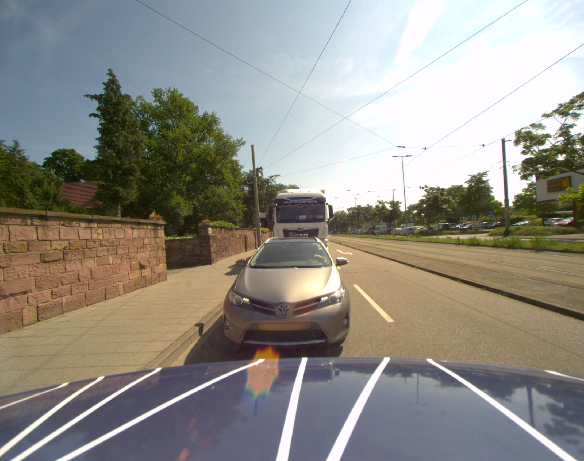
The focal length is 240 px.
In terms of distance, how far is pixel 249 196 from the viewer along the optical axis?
3659 cm

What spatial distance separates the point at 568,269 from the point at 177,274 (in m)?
14.2

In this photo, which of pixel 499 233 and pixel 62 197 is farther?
pixel 499 233

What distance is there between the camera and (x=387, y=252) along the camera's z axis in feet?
53.7

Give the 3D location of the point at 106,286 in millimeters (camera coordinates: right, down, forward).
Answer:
(-4299, 1313, 5927)

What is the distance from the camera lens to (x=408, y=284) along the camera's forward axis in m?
7.24

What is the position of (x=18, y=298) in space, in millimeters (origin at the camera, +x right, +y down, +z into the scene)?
(-4399, 1106, 4186)

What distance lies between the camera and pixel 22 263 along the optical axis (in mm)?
4295

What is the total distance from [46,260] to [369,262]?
11.6 meters

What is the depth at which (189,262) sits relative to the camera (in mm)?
13224

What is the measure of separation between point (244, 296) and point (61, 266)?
13.5 feet

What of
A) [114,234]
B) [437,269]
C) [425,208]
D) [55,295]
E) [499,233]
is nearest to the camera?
[55,295]

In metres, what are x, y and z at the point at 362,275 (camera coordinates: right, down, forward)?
(2.65, 1.68, 8.84)

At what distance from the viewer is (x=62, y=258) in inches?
195

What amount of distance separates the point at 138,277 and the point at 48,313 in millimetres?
2407

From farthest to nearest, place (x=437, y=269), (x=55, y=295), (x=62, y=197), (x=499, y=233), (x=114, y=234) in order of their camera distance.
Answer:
(x=499, y=233) > (x=62, y=197) > (x=437, y=269) > (x=114, y=234) > (x=55, y=295)

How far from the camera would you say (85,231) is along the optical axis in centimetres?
551

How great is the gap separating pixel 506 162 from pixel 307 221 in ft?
90.3

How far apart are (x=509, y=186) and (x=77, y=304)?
34702mm

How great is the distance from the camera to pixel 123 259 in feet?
21.5

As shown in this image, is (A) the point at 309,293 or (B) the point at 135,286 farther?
(B) the point at 135,286

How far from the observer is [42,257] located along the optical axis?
462cm

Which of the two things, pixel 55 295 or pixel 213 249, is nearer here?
pixel 55 295
